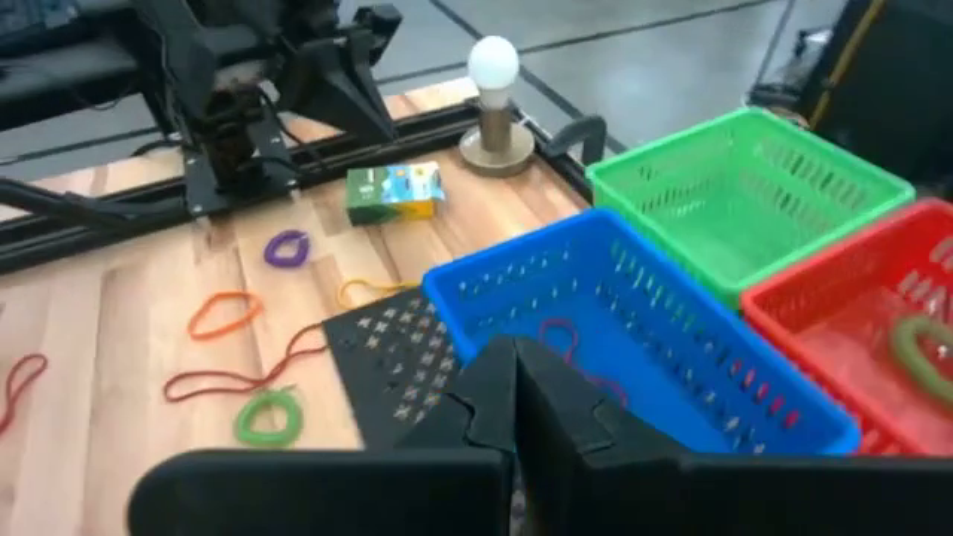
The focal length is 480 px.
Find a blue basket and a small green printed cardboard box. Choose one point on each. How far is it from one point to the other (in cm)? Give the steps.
Blue basket: pixel (709, 384), depth ≈ 22.8 cm
Small green printed cardboard box: pixel (395, 192), depth ≈ 55.0 cm
Gap in the image plane ≈ 24.6 cm
Depth gap = 55.0 - 22.8 = 32.2 cm
Total distance = sqrt(gap in the image plane^2 + depth gap^2) = sqrt(24.6^2 + 32.2^2) = 40.5 cm
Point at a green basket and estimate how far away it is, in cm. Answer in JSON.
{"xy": [742, 192], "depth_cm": 35.1}
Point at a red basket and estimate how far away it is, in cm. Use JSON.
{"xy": [825, 310], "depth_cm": 26.9}
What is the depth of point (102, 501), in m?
0.348
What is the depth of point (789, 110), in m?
2.304
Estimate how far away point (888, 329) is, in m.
0.268
